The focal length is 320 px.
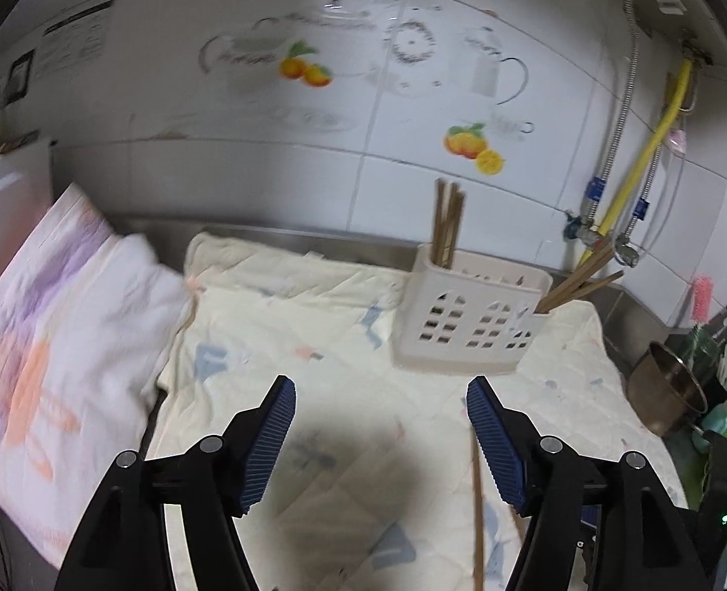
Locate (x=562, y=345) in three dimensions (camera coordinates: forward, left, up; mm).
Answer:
(507, -376, -93)

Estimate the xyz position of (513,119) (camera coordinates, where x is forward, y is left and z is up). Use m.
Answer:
(0.362, -0.210, 0.253)

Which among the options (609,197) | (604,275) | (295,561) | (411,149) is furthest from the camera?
(604,275)

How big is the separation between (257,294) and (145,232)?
190 mm

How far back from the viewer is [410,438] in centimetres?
29.8

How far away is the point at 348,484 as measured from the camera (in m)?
0.24

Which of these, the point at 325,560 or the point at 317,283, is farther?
the point at 317,283

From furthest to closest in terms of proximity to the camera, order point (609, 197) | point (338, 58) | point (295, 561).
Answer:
point (609, 197), point (338, 58), point (295, 561)

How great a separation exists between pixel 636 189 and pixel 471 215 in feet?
1.21

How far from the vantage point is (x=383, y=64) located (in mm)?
311

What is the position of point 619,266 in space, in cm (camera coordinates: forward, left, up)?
(54.4, -58.4, 7.0)

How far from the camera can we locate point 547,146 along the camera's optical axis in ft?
1.27

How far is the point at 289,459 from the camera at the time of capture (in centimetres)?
25.1

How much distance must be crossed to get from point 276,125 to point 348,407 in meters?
0.34

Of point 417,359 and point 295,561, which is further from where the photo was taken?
point 417,359

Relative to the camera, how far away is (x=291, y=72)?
30.3 cm

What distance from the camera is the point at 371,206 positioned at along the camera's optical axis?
0.42 m

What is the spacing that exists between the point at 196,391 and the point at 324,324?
0.19 metres

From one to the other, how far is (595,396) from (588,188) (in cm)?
36.1

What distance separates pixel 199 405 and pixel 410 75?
1.455ft

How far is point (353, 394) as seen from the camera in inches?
13.17

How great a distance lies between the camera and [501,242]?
475 millimetres

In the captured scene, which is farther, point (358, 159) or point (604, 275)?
point (604, 275)
